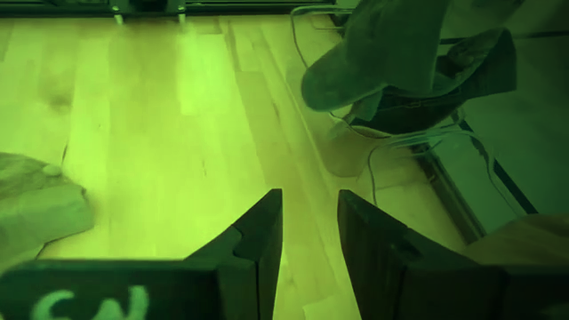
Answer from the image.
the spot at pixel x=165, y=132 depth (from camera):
39.8 centimetres
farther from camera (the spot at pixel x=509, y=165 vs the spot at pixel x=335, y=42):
the spot at pixel x=509, y=165
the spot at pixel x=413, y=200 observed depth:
40.1 centimetres
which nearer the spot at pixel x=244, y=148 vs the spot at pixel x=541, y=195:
the spot at pixel x=244, y=148
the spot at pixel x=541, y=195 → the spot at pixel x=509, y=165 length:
20.8 centimetres
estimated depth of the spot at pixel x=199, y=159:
38.4 centimetres
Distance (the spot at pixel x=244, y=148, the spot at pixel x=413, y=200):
24.6 centimetres
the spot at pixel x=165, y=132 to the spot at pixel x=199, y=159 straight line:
6.4 centimetres
